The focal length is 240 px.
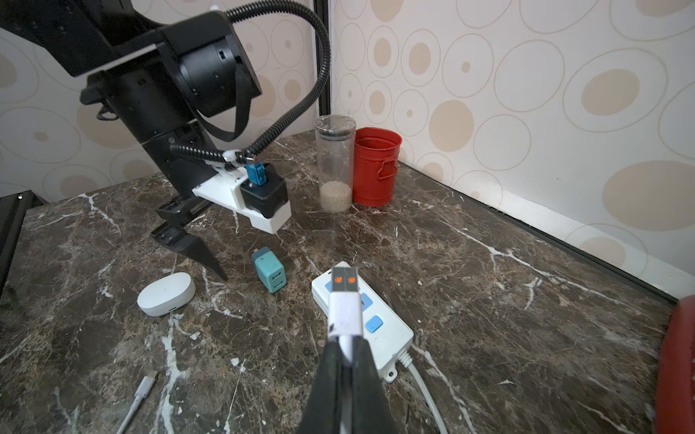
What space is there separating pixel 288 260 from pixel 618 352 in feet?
1.424

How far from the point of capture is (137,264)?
368mm

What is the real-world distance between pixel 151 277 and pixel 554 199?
0.691 metres

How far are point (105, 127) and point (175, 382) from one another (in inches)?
21.94

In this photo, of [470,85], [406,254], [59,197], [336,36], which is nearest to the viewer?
[406,254]

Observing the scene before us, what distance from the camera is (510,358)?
0.280 meters

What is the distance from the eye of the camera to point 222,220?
44.6cm

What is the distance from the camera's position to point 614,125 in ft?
1.184

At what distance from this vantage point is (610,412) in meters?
0.244

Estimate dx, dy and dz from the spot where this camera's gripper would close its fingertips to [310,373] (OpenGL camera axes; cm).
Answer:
(-4.0, -11.0, -17.0)

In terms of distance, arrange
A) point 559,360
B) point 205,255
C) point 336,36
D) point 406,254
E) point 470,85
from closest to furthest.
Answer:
point 205,255 → point 559,360 → point 406,254 → point 470,85 → point 336,36

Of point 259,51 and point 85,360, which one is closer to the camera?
point 85,360

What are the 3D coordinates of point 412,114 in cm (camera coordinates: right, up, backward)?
(16.7, 23.8, -61.3)

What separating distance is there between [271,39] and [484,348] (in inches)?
30.99

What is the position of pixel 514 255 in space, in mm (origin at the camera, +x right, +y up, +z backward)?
(276, -61, -399)

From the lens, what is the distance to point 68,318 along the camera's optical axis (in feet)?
1.003

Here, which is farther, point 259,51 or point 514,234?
point 259,51

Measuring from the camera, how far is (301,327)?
30.3cm

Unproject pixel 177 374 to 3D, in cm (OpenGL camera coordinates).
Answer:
(-18.2, -16.0, -26.2)

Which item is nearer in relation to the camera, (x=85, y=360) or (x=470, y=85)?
(x=85, y=360)

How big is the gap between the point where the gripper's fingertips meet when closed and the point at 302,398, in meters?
0.202

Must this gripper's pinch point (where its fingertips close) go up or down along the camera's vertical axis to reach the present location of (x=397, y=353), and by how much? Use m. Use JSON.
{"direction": "down", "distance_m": 0.084}

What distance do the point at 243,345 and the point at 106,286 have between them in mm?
227

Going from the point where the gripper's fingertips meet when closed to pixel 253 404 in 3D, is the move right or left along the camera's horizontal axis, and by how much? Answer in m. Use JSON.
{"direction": "left", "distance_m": 0.094}

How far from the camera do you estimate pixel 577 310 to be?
0.328m

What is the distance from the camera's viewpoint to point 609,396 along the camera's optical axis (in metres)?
0.255

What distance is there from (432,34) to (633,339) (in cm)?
56.6
